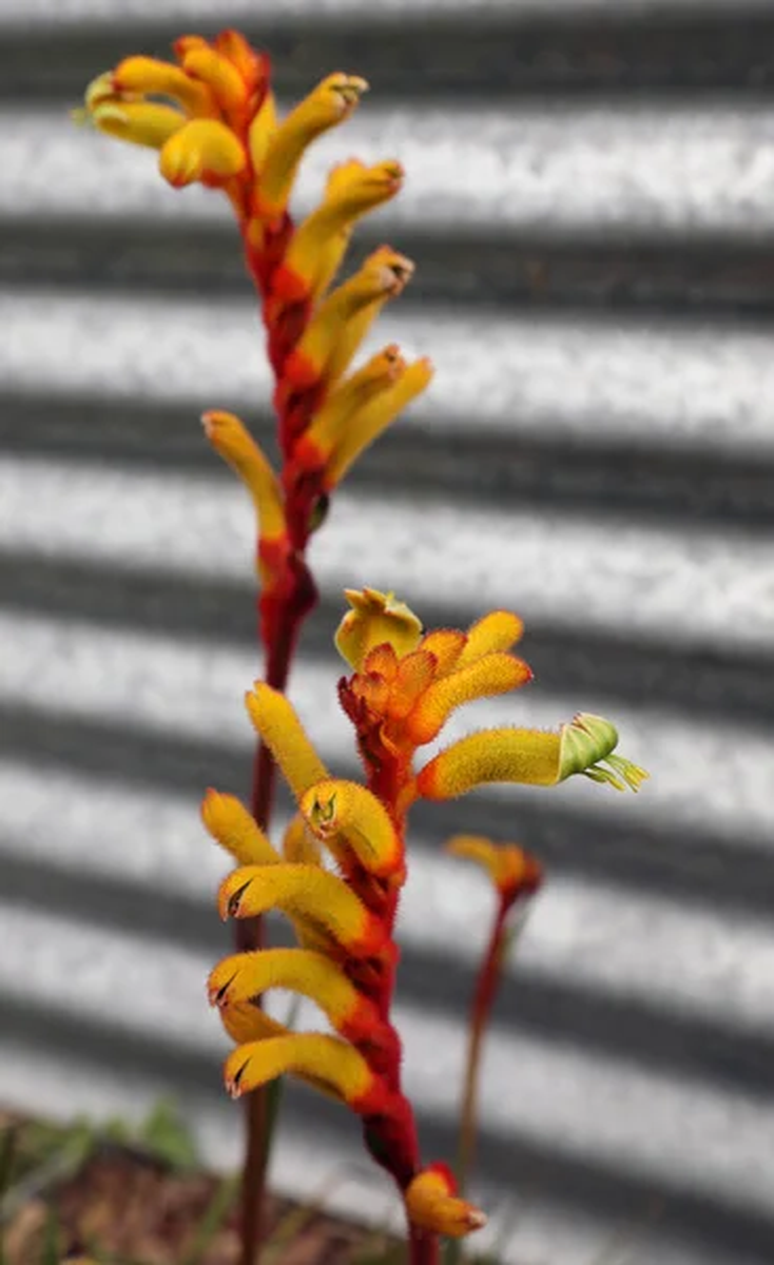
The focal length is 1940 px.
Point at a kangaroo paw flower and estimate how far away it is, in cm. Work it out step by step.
Location: (300, 981)
Endpoints: (218, 964), (376, 1008)
Span in pixels = sqrt((376 - 218)^2 + (1008 - 964)^2) = 164 px
True span: about 3.5 cm
Distance from the camera = focal length * true span / span in pixels = 1940 * 3.5 / 164 = 41.4 cm
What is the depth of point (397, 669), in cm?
40.1
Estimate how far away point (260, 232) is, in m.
0.495
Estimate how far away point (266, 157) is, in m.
0.487
